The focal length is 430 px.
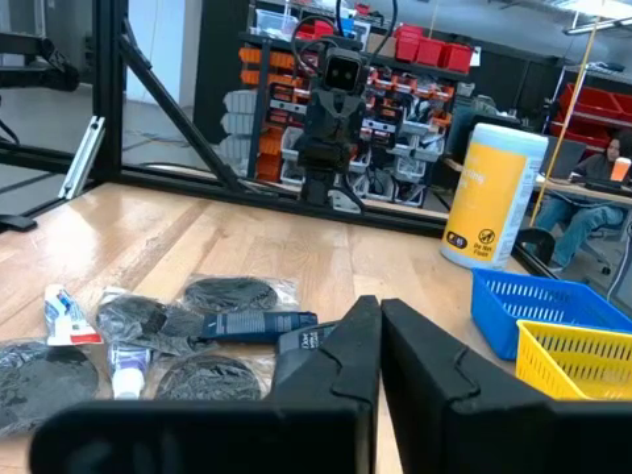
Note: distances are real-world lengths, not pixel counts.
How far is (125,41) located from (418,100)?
63.61 inches

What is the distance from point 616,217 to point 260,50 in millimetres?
2255

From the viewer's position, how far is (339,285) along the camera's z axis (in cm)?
53.1

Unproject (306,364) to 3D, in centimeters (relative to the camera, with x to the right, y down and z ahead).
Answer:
(-0.2, 2.1, 7.1)

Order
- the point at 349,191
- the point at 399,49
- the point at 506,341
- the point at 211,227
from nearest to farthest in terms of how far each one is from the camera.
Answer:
the point at 506,341 < the point at 211,227 < the point at 349,191 < the point at 399,49

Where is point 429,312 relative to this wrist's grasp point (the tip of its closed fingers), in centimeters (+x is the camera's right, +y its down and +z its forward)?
(11.9, 7.0, 39.5)

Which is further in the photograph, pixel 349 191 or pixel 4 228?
pixel 349 191

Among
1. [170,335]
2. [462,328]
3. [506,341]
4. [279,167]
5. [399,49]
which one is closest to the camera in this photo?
[170,335]

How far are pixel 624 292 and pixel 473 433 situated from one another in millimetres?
3479

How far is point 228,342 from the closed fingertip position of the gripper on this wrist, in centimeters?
30.1

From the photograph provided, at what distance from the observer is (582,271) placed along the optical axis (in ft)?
9.882

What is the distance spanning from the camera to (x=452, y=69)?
2019mm

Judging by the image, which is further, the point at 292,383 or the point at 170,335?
the point at 170,335

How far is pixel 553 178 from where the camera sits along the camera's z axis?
7.924 feet

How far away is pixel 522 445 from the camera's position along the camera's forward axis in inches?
1.59

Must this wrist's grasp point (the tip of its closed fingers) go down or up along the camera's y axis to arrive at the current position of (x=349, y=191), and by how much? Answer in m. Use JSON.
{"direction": "up", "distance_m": 0.100}

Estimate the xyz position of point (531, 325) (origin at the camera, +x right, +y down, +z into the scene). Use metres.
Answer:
(0.199, 0.082, 0.389)

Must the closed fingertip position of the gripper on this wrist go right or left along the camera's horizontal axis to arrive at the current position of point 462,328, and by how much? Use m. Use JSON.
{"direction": "right", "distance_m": 0.150}

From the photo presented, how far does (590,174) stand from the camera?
8.435 feet

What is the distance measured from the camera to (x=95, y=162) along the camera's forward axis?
2.336ft

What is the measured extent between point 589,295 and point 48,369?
21.40 inches

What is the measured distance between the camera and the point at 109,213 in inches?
23.85

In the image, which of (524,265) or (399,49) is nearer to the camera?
(524,265)

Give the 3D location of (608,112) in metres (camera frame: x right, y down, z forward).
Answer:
(2.399, -1.019, 3.417)

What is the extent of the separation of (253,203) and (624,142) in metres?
2.904

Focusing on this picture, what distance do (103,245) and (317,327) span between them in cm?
29.7

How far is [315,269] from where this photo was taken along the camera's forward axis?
56.0cm
